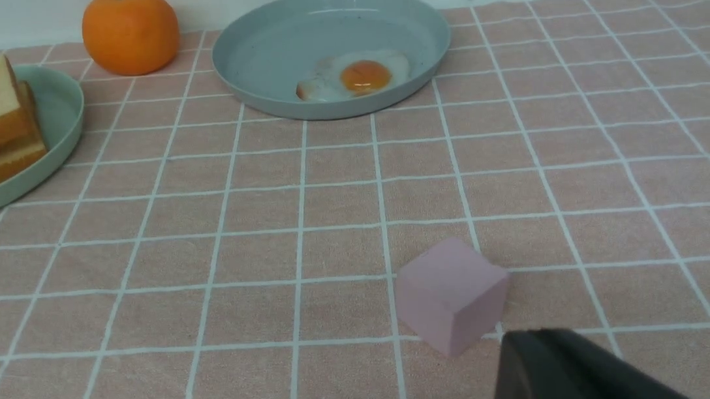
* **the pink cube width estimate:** 49mm
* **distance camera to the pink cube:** 253mm
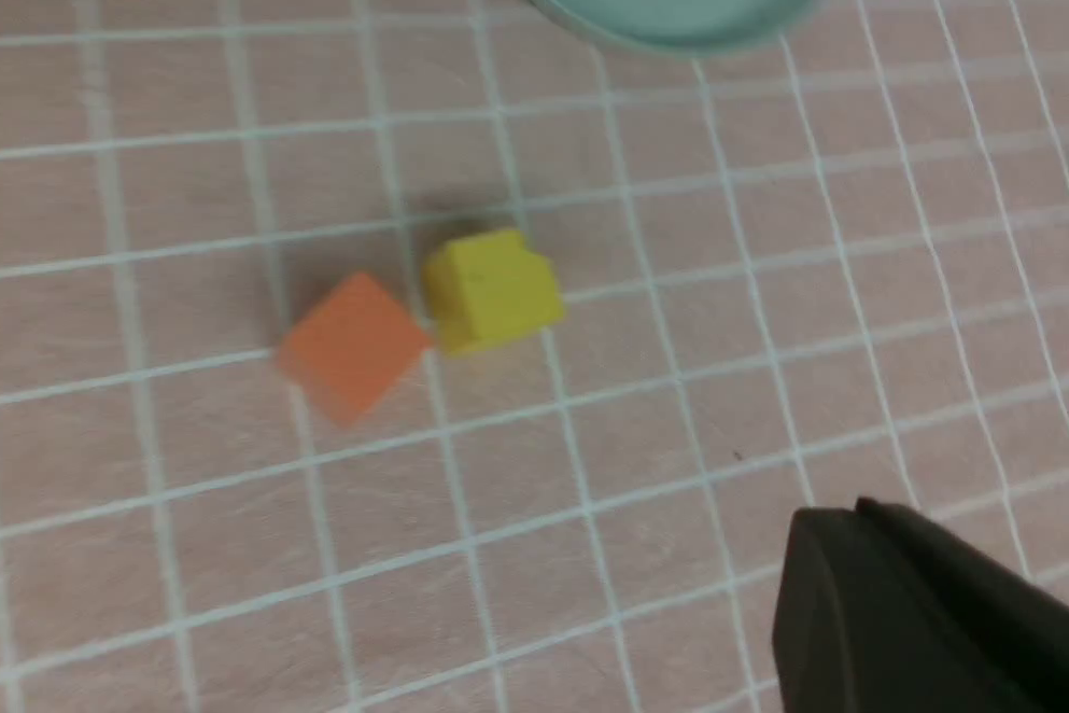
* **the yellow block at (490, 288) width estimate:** 46mm
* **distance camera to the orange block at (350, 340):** 305mm
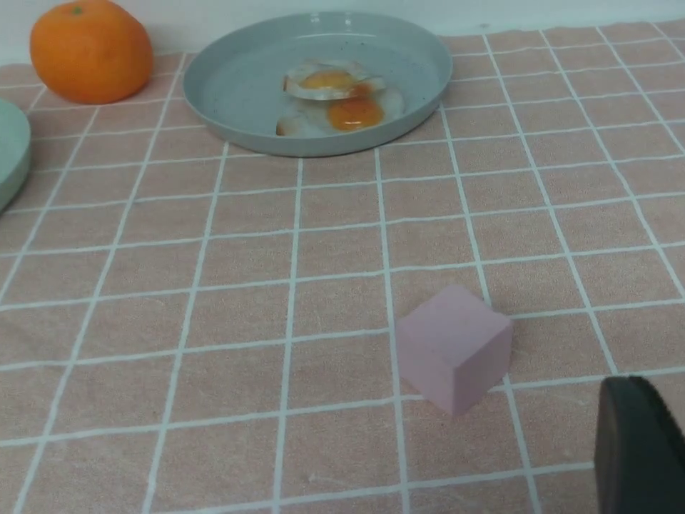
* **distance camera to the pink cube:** 252mm
